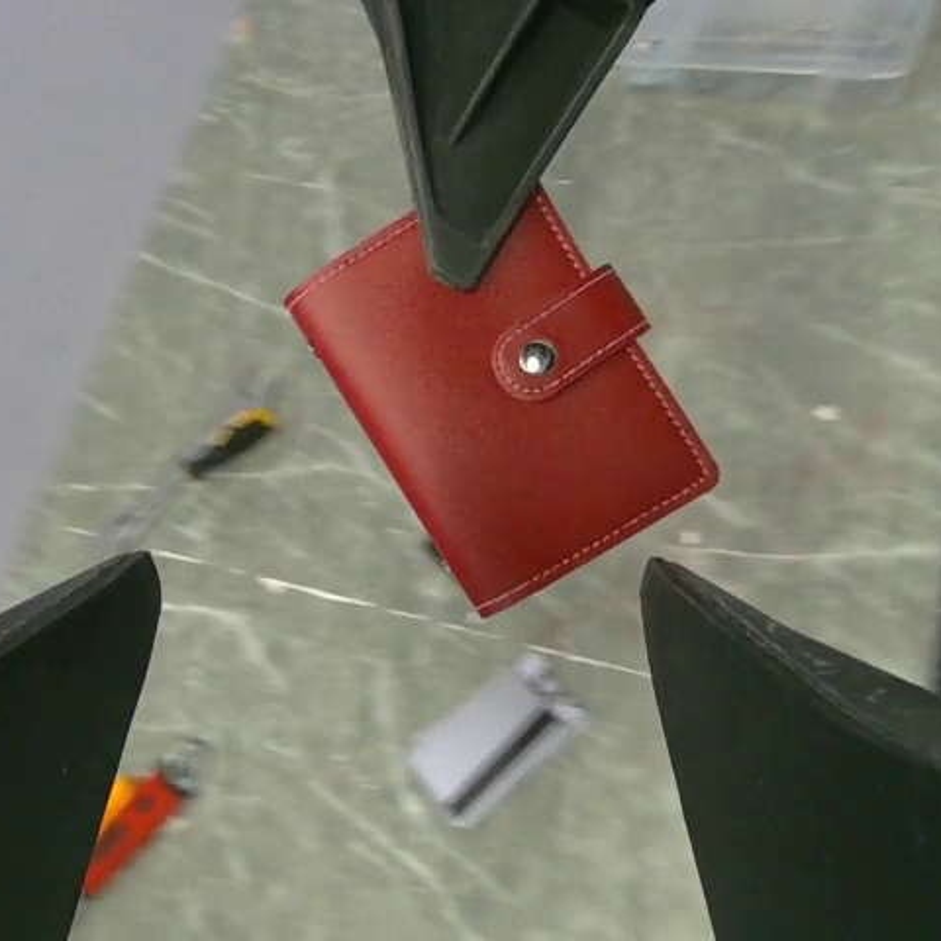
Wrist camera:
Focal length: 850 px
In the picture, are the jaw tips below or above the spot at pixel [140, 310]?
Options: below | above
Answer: below
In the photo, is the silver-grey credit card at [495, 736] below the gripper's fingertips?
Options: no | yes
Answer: yes
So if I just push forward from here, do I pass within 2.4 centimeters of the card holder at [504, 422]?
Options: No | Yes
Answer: No
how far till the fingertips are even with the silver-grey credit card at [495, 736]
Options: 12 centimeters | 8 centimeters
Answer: 12 centimeters
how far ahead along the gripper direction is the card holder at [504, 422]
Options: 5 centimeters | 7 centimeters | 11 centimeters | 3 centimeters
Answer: 7 centimeters
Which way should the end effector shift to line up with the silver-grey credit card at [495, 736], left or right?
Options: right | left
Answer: right
